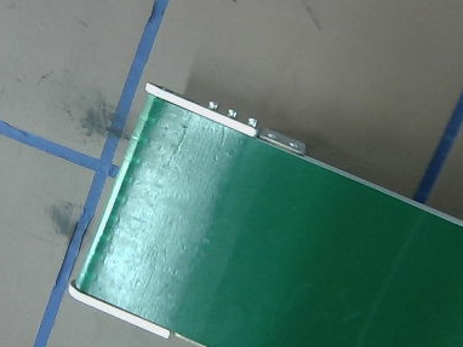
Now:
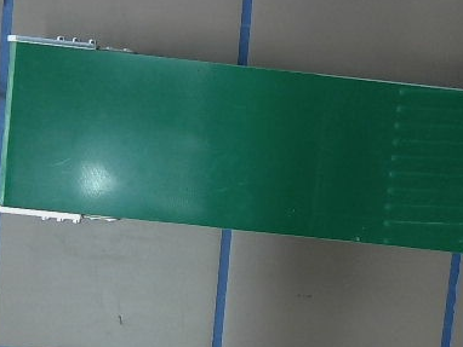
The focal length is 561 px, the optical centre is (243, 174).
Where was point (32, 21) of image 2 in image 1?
[177, 51]
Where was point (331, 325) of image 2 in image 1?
out of view
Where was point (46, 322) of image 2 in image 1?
out of view
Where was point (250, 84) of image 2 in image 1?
[447, 245]
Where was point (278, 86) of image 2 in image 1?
out of view
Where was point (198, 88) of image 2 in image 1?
[374, 229]
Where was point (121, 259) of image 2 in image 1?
out of view
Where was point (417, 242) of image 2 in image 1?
out of view
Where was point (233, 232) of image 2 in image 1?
out of view
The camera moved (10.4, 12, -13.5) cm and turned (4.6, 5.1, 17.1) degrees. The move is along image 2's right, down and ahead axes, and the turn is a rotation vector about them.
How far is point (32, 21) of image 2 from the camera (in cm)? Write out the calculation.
Same point in image 1: (177, 51)
Lens distortion: small
With the camera's turn undone = (177, 51) rotated by (-4.6, -5.1, -17.1) degrees = (101, 127)
Disparity in y = 127 - 21 = 106 px
Pixels from centre = 127 - 174 = -47 px
Depth = (focal length * move down - pixels from centre * move ahead) / disparity = (561 * 12 - (-47) * (-13.5)) / 106 = (6732 - 634.5) / 106 = 6097.5 / 106 = 57.5 cm
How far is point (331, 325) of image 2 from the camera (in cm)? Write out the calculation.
Same point in image 1: out of view, so can't triangulate
Depth ~ 58.9 cm
